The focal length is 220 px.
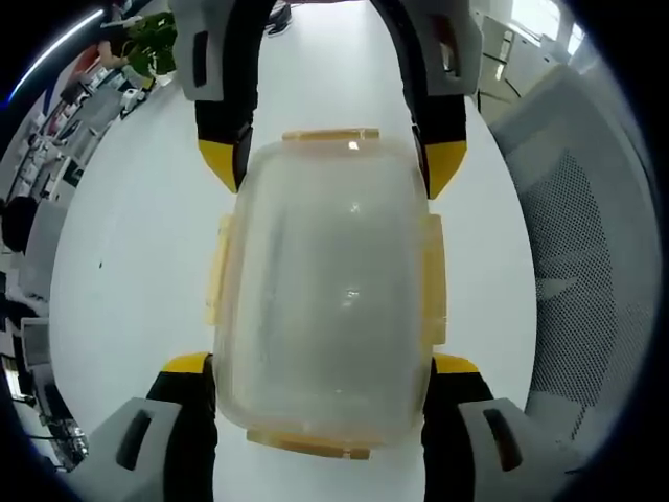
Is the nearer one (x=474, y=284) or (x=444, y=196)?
(x=474, y=284)

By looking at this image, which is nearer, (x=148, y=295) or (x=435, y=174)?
(x=435, y=174)

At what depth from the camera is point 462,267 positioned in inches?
6.25

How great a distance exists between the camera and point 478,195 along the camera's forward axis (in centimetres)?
17.5

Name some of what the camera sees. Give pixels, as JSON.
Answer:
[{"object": "yellow latch", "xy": [217, 271]}, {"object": "white table", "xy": [136, 272]}, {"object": "potted plant", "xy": [146, 52]}, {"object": "grey mesh chair", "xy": [585, 261]}, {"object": "clear plastic food container", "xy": [329, 288]}]

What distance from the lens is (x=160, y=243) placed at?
0.692 feet

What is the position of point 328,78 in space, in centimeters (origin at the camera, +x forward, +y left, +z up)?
(25.9, 0.2, 26.2)

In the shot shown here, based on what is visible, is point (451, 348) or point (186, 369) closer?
point (186, 369)

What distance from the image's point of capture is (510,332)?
135mm

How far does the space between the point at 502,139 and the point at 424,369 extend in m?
0.285

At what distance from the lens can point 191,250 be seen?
0.653ft

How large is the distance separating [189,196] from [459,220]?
29.1 centimetres

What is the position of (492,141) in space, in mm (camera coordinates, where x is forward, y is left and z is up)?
(192, -201, 138)

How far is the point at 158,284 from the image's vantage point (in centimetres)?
19.5

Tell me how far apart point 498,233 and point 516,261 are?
33 millimetres

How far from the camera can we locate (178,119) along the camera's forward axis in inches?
11.84

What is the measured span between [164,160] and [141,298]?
0.220 m

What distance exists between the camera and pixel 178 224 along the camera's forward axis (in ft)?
0.700
